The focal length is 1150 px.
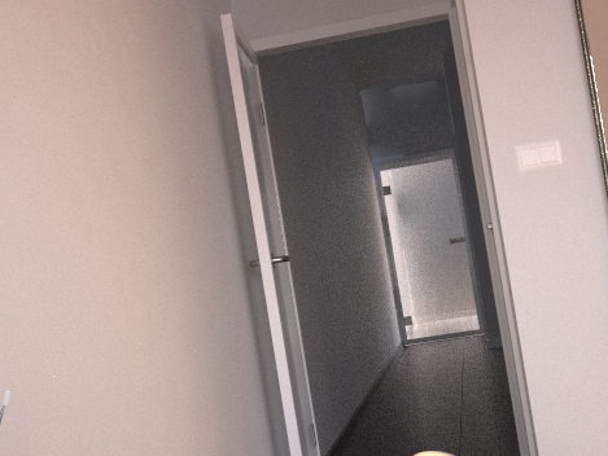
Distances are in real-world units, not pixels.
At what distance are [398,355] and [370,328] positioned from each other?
8.01ft

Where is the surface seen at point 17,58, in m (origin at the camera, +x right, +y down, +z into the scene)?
(-0.63, -0.37, 2.48)

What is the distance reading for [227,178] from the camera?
4.61 metres

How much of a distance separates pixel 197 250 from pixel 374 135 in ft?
31.1

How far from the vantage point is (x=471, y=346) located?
11.7 meters

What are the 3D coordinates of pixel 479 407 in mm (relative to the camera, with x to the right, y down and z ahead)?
(1103, 1137, 7319)

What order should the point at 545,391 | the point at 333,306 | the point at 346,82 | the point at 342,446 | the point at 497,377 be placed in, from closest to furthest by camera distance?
the point at 545,391, the point at 342,446, the point at 333,306, the point at 497,377, the point at 346,82

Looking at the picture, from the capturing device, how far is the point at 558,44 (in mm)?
3754

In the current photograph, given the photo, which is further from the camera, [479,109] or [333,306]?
[333,306]

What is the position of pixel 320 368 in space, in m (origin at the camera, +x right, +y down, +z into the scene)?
(0.09, 0.78, 6.34)

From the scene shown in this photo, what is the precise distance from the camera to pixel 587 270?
3.73 m

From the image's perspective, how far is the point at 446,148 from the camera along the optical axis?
43.0 feet

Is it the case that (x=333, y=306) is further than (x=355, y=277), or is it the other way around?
(x=355, y=277)

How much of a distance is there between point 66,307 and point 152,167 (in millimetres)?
1009

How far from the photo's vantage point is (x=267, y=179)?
5048 mm

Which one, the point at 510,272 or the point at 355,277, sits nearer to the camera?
the point at 510,272

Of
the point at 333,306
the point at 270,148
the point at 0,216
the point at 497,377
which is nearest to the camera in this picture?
the point at 0,216

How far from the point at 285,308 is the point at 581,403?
1.53m

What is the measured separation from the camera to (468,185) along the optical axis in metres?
11.3

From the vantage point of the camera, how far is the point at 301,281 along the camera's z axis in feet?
20.2

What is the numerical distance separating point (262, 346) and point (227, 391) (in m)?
0.79

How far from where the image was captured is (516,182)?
12.4ft

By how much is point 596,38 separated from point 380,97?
9517 mm
